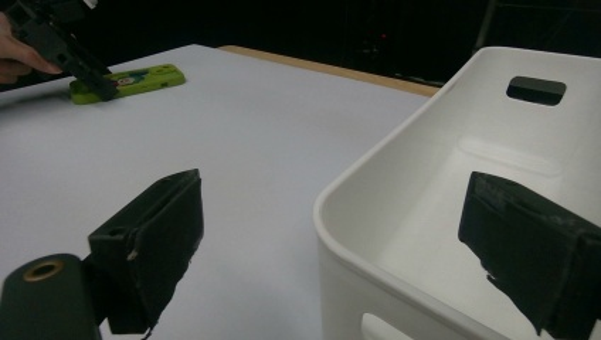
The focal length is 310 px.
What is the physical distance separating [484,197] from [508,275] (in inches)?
0.79

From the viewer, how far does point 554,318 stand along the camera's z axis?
65 mm

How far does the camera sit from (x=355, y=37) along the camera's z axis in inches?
63.89

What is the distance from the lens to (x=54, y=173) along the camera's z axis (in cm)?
28.5

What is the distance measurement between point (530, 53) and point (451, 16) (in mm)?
1977

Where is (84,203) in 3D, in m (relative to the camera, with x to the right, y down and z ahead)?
(-0.177, 0.028, 0.251)

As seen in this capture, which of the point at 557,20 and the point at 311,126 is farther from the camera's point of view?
the point at 557,20

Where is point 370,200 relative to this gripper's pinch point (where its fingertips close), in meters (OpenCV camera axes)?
(0.025, 0.009, 0.037)

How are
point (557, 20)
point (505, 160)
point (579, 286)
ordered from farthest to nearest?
point (557, 20), point (505, 160), point (579, 286)

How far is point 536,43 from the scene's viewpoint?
1.533 metres

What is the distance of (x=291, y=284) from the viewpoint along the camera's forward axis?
0.618 ft

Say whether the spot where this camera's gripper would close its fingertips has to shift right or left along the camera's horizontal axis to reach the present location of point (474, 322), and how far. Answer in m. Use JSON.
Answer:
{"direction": "right", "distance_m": 0.032}

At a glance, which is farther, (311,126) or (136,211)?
(311,126)

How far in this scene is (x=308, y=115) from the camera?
14.75 inches

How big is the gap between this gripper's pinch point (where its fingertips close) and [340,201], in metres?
0.011

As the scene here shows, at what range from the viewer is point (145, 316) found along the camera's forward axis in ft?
0.216

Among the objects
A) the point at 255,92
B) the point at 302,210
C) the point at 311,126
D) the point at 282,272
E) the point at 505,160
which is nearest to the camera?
the point at 282,272

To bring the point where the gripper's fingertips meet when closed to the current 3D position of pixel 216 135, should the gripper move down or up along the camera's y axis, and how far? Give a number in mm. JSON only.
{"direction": "up", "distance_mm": 44}

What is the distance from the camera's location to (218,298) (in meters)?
0.181

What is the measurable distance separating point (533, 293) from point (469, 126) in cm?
26.4

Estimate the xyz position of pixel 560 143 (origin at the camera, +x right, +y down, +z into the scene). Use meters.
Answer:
(0.223, -0.022, 0.261)

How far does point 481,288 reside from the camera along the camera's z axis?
0.593 feet

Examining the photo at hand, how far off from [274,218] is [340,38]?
4.830 ft

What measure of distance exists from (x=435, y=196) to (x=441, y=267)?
6.9cm

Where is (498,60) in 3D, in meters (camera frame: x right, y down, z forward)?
(0.172, -0.094, 0.265)

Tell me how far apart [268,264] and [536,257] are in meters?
0.157

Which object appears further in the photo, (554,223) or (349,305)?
(349,305)
